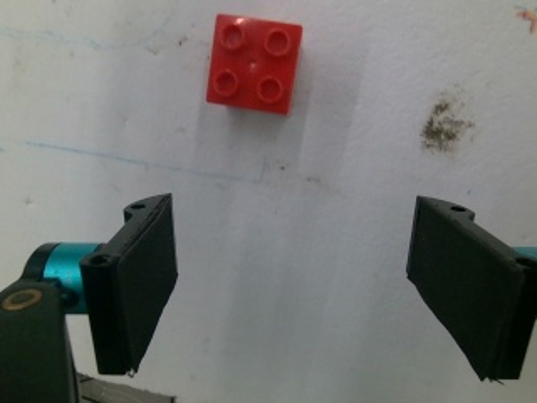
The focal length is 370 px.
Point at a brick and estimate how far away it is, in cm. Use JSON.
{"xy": [254, 64], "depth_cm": 13.1}
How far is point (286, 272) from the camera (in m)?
0.188
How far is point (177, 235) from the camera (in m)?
0.190
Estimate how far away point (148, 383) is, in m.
0.210
